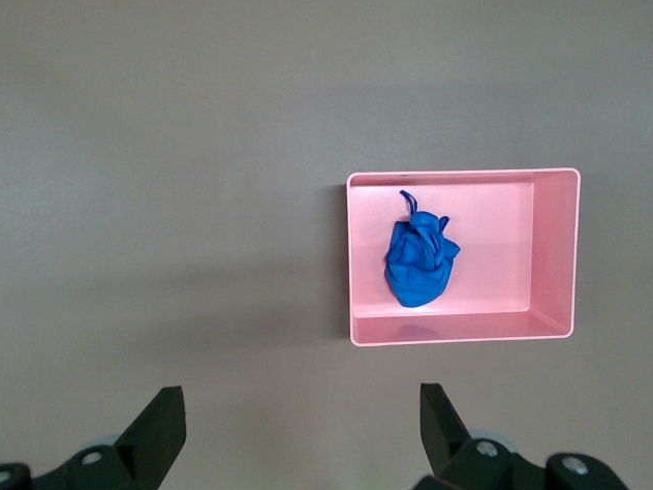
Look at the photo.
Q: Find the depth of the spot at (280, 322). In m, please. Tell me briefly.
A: About 0.655 meters from the camera.
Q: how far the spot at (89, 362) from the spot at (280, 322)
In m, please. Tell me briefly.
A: About 0.325 meters apart.
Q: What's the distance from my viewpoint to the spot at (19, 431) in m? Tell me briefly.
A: The camera is 0.672 meters from the spot at (19, 431).
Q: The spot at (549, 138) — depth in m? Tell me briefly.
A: The spot at (549, 138) sits about 0.625 meters away.
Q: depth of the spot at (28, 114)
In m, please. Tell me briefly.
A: Looks like 0.610 meters.
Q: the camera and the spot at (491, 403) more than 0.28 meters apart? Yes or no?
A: Yes
